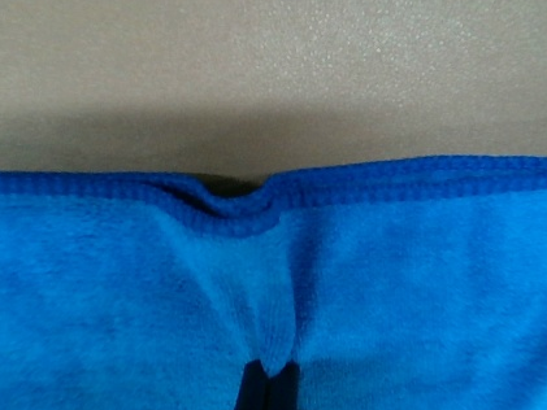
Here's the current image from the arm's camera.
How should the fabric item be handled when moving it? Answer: Grip it firmly enough that it doesn't slip, and lift it slowly so it doesn't bunch up.
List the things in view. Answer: Blue cloth, dark gripper tips, tan surface
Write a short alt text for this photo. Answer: A dark gripper pinches a soft blue cloth with a stitched edge on a tan surface.
If you measured straight from point (x=515, y=96) to the towel at (x=469, y=286) with a ruler, what would you get in centimeters? Roughly is fine. Answer: 6
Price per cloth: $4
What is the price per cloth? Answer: $4
does the towel at (x=469, y=286) sit further than 30cm away from the lens
Answer yes or no. Answer: no
